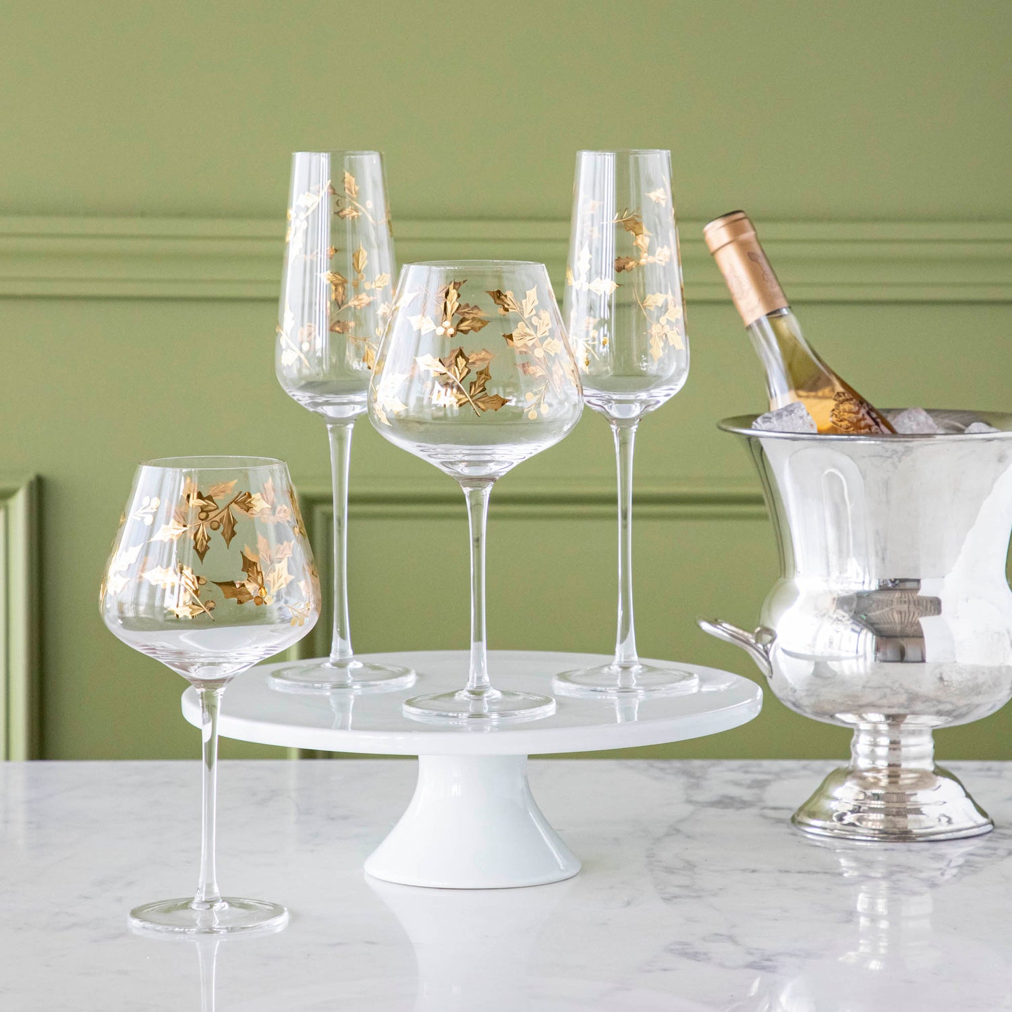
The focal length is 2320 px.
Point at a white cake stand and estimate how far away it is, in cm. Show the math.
Position in the image: (478, 764)
Endpoints: (194, 724), (757, 712)
Span in the image = √((757 − 194)² + (724 − 712)²) = 563 px
Real span ≈ 26.3 cm
Depth = focal length × real span ÷ span in the image = 2320 × 26.3 ÷ 563 = 108.4 cm
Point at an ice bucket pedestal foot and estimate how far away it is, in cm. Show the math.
Position in the image: (892, 795)
Endpoints: (816, 793), (986, 813)
Span in the image = √((986 − 816)² + (813 − 793)²) = 171 px
Real span ≈ 8.6 cm
Depth = focal length × real span ÷ span in the image = 2320 × 8.6 ÷ 171 = 116.7 cm
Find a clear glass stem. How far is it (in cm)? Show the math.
Position in the image: (625, 542)
Endpoints: (623, 421), (625, 668)
Span in the image = √((625 − 623)² + (668 − 421)²) = 247 px
Real span ≈ 12.5 cm
Depth = focal length × real span ÷ span in the image = 2320 × 12.5 ÷ 247 = 117.4 cm
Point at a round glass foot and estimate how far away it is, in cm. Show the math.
Position in the image: (208, 918)
Endpoints: (129, 918), (287, 916)
Span in the image = √((287 − 129)² + (918 − 916)²) = 158 px
Real span ≈ 7.0 cm
Depth = focal length × real span ÷ span in the image = 2320 × 7.0 ÷ 158 = 102.8 cm
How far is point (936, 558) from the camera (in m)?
1.116
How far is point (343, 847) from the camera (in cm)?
114.0
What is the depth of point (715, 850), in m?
1.137
